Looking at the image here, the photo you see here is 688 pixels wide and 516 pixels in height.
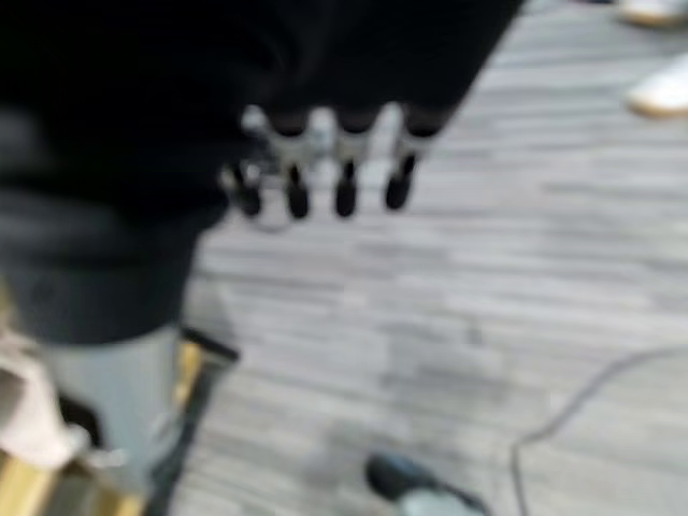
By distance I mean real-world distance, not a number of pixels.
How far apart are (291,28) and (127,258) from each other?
67mm

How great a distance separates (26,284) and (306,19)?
94 mm

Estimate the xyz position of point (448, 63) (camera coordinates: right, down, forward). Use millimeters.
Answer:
(25, -44, 71)

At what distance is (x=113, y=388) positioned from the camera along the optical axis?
5.36 inches

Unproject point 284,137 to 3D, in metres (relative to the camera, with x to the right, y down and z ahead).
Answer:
(-0.014, -0.045, 0.109)

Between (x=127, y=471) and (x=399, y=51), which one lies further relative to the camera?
(x=127, y=471)

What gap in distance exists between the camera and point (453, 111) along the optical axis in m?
0.09

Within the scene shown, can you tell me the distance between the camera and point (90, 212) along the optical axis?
0.08m

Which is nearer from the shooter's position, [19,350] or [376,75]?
[376,75]

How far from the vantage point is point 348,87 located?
76 mm

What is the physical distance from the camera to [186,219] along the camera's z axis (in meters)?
0.08

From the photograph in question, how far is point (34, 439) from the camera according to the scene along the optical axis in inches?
11.81

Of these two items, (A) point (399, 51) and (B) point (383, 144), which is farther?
(B) point (383, 144)

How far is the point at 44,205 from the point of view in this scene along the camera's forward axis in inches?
2.94

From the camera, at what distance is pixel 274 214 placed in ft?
2.27

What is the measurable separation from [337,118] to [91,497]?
1.524ft

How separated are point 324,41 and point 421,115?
0.04 meters

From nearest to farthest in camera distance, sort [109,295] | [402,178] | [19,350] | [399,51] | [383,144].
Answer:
[399,51] < [109,295] < [402,178] < [19,350] < [383,144]

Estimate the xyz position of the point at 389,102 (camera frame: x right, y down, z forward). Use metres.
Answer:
(0.015, -0.043, 0.085)

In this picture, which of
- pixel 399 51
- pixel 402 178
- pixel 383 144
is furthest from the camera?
pixel 383 144

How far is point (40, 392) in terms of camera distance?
1.040 feet

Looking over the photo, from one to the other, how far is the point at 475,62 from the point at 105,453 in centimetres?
21.5
